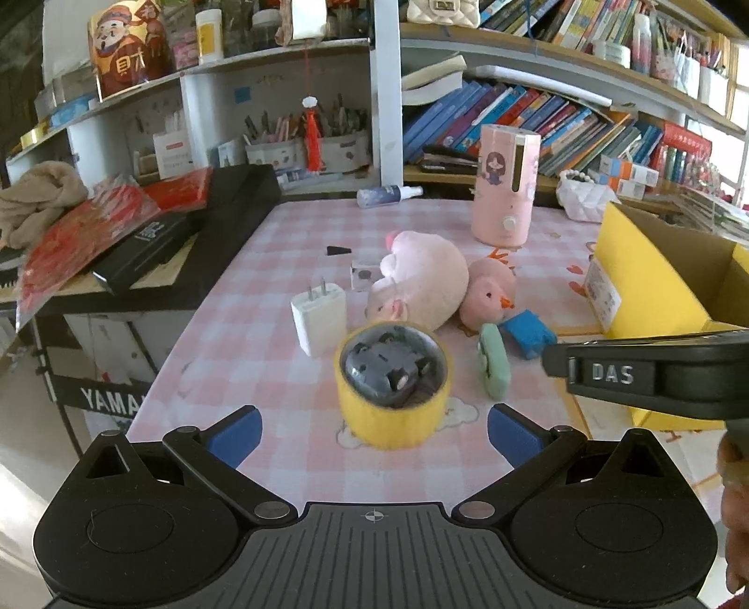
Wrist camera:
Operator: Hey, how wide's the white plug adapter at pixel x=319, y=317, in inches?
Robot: About 1.8 in.
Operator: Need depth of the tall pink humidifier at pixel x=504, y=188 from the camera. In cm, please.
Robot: I'd estimate 41.1 cm.
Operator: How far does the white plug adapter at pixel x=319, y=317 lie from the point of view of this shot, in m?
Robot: It's about 0.288 m away.
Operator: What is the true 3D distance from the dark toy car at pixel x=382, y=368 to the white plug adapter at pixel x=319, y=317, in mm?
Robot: Close to 84 mm.
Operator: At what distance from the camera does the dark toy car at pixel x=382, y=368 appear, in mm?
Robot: Roughly 230 mm from the viewpoint.
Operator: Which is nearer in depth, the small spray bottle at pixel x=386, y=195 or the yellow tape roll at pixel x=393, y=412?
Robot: The yellow tape roll is closest.
